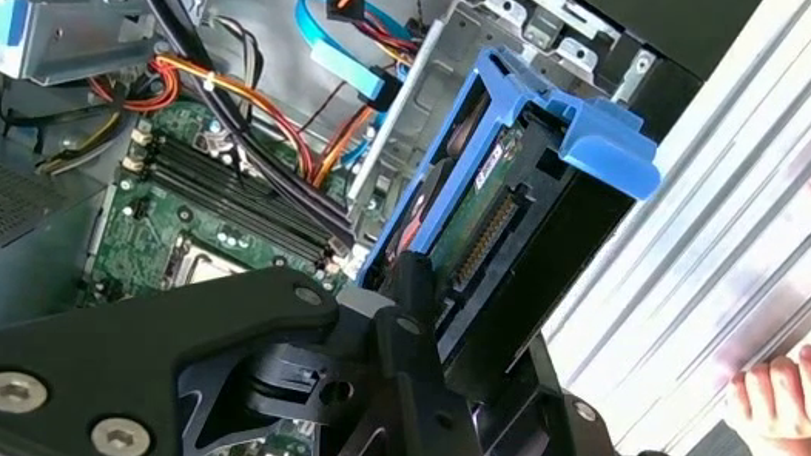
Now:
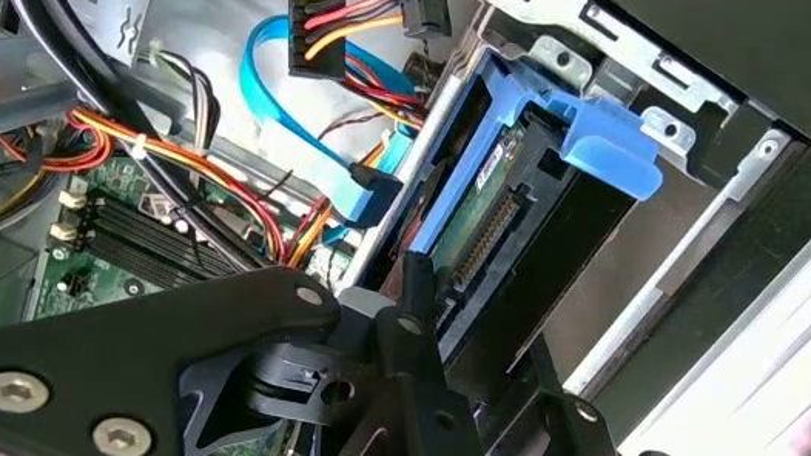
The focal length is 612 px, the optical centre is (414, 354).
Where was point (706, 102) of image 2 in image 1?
[598, 31]
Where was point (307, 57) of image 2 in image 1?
[339, 6]
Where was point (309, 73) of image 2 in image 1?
[340, 16]
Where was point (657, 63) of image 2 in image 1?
[566, 6]
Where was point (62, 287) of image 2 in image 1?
[127, 211]
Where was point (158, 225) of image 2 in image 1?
[207, 159]
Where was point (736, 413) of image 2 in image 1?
[679, 327]
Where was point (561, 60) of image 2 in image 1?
[506, 7]
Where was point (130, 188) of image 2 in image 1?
[185, 129]
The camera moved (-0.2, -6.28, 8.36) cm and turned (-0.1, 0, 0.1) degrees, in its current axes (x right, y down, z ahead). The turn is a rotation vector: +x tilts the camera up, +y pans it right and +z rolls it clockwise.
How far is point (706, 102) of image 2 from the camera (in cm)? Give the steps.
Match in image 1: (598, 31)
Lens distortion: small
Corrected for the turn = (598, 31) rotated by (0.1, 0, -0.1) degrees = (598, 29)
Parallax in x = 598 - 706 = -108 px
Pixels from centre = 598 - 414 = 184 px
Depth = (focal length * move right - pixels from centre * move ahead) / parallax = (612 * (-0.2) - 184 * 8.36) / (-108) = (-122.4 - 1538.24) / (-108) = -1660.64 / (-108) = 15.4 cm
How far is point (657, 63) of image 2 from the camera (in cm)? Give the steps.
Match in image 1: (566, 6)
Lens distortion: small
Corrected for the turn = (566, 6) rotated by (0.1, 0, -0.1) degrees = (566, 4)
Parallax in x = 566 - 657 = -91 px
Pixels from centre = 566 - 414 = 152 px
Depth = (focal length * move right - pixels from centre * move ahead) / parallax = (612 * (-0.2) - 152 * 8.36) / (-91) = (-122.4 - 1270.72) / (-91) = -1393.12 / (-91) = 15.3 cm
